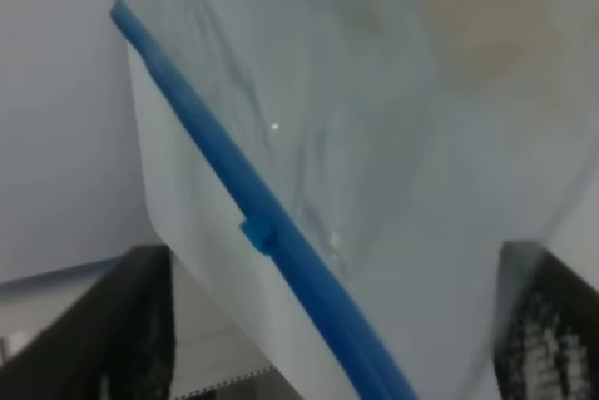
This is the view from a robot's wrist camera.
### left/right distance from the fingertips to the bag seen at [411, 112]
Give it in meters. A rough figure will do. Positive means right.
0.03

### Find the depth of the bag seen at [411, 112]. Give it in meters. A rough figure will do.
0.28

